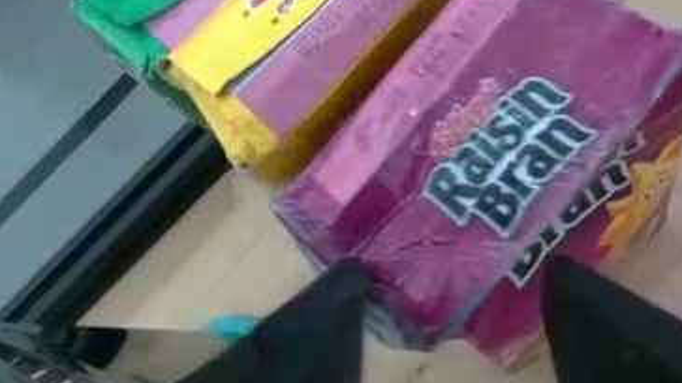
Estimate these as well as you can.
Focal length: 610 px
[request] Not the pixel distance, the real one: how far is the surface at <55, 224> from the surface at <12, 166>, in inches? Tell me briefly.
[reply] Measured point to point, the surface at <55, 224> and the surface at <12, 166> are 11.3 inches apart.
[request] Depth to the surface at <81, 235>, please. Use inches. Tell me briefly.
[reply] From the viewpoint of this photo, the surface at <81, 235> is 10.8 inches away.
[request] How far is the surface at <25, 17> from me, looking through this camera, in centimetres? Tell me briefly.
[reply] The estimated depth of the surface at <25, 17> from the camera is 196.0 centimetres.
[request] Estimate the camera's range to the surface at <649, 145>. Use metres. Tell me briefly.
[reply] The surface at <649, 145> sits 0.104 metres from the camera.
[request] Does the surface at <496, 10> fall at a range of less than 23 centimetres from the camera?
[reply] yes
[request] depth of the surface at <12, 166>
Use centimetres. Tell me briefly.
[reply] The estimated depth of the surface at <12, 166> from the camera is 173.3 centimetres.
